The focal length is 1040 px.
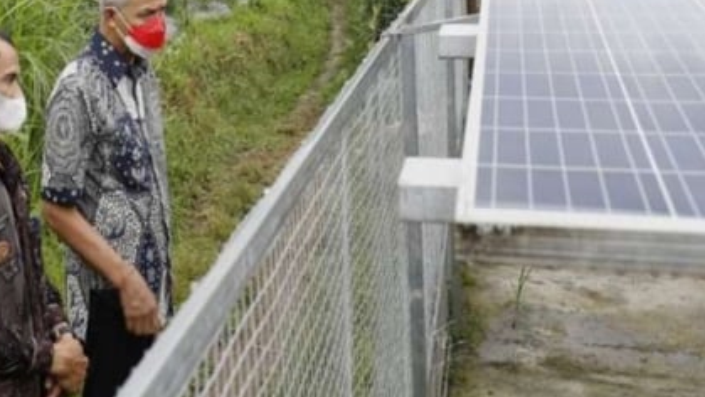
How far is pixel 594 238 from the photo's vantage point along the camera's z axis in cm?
136

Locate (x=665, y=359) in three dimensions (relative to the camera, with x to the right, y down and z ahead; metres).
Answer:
(1.42, 0.73, 4.70)

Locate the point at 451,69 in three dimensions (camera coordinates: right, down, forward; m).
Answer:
(0.45, -0.58, 4.72)

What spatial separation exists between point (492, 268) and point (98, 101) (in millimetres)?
3394

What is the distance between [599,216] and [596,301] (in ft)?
13.4

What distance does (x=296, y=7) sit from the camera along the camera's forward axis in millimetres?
12874

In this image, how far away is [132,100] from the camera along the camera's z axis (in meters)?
2.92

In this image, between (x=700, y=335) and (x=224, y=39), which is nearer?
(x=700, y=335)

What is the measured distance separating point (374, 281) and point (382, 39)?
2.43 feet

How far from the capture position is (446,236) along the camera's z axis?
175 inches

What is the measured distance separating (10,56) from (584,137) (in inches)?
58.0

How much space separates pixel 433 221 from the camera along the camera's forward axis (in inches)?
61.7

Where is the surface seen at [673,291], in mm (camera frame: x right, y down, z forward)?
(1685, 490, 5411)

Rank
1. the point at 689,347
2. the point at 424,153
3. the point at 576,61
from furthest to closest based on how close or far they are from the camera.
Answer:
the point at 689,347
the point at 424,153
the point at 576,61

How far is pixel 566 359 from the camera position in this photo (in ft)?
15.5

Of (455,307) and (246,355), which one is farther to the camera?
(455,307)

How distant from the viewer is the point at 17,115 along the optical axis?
99.7 inches

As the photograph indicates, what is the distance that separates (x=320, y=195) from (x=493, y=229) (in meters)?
0.72

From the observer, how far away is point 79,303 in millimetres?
2993

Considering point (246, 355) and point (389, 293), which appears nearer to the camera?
point (246, 355)

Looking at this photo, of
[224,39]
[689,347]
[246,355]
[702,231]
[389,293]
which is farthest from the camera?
[224,39]

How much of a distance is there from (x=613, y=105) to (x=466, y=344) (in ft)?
9.78

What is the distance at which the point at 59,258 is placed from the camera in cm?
479
